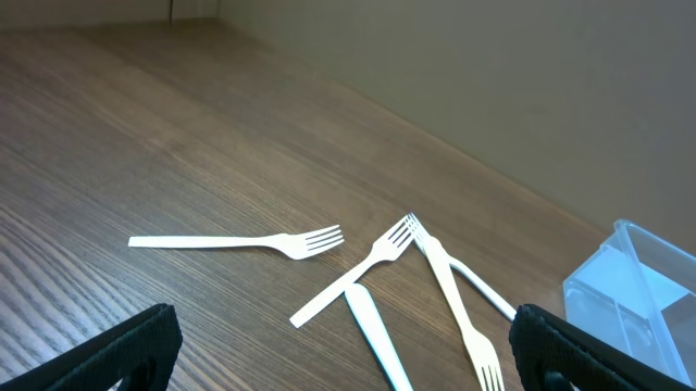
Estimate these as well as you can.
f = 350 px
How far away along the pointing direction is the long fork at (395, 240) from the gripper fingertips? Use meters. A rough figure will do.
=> Approximately 0.24 meters.
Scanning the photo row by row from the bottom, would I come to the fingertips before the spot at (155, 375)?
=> No.
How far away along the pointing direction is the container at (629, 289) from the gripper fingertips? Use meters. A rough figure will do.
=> Approximately 0.17 meters.
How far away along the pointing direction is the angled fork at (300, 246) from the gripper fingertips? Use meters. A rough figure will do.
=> Approximately 0.19 meters.
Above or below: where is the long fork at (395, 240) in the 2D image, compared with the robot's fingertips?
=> Above.
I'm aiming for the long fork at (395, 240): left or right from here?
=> Right.
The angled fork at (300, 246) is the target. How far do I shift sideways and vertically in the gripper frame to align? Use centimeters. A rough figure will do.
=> 4 centimeters left, 11 centimeters down.
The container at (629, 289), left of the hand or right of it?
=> Right.
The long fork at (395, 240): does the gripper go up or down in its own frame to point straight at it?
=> Down.
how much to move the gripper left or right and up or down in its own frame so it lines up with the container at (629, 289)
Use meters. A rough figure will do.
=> 0.25 meters right, 0.14 meters down.
